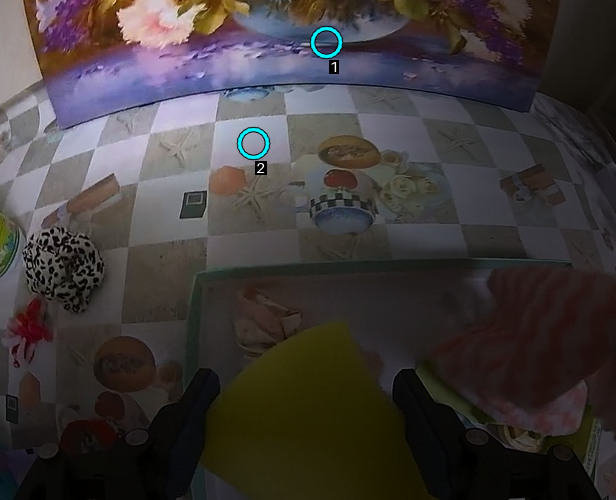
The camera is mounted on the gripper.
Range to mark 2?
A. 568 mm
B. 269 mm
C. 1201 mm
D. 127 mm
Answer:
B
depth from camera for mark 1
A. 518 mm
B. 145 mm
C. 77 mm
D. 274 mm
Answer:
D
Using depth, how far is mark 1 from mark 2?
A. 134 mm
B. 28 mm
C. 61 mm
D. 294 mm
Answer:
A
